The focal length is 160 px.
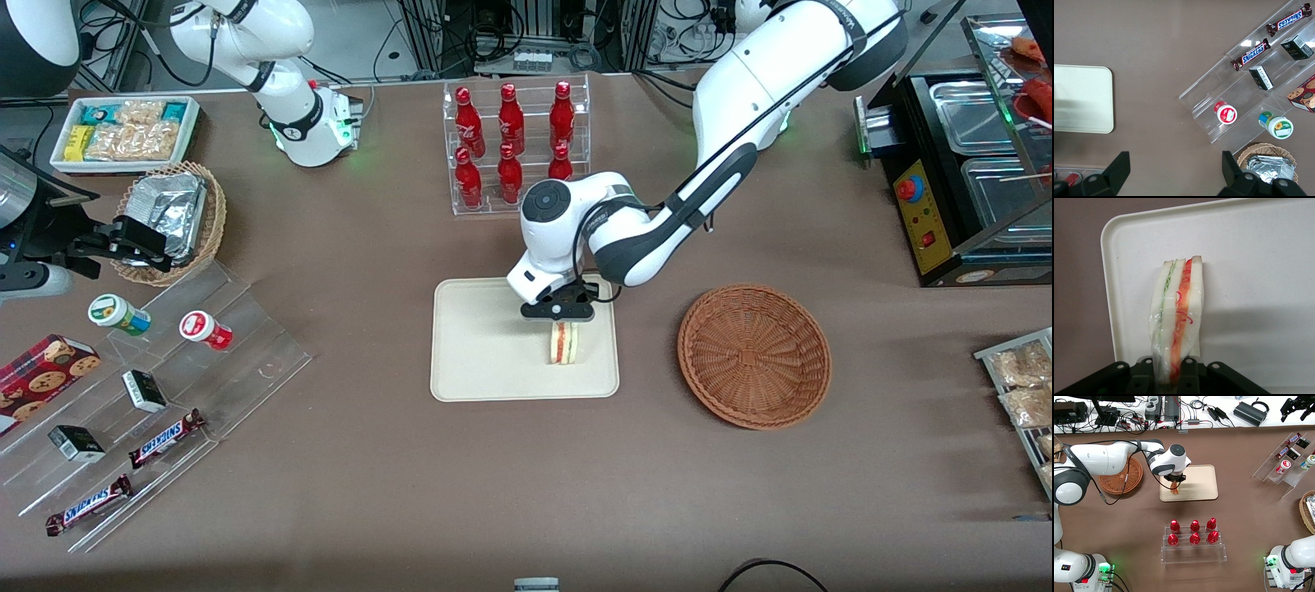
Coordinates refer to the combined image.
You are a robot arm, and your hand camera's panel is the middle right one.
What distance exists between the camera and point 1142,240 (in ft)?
0.720

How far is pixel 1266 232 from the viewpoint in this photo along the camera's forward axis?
0.201 meters

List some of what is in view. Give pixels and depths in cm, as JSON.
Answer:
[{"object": "tray", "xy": [1258, 279], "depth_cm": 20.6}, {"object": "sandwich", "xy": [1177, 308], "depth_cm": 14.8}]

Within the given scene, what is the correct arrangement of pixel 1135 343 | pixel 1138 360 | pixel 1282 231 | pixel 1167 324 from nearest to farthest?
pixel 1138 360 < pixel 1167 324 < pixel 1282 231 < pixel 1135 343

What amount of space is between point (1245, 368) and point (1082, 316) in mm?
252

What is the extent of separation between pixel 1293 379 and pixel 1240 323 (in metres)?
0.102

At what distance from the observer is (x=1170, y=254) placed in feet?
0.711

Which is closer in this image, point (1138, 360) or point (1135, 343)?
point (1138, 360)

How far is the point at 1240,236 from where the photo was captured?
20.5cm

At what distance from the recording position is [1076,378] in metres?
0.252

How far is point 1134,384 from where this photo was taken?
86 mm

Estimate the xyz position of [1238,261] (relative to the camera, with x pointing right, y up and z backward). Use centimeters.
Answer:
(6.9, 4.9, -20.7)

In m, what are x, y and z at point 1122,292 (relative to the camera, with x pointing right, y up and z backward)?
(-0.092, 0.009, -0.228)

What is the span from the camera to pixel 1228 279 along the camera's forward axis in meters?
0.211

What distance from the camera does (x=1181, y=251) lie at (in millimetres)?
215

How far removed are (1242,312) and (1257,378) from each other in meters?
0.095

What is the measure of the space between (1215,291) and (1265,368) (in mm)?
126

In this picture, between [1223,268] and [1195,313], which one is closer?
[1195,313]
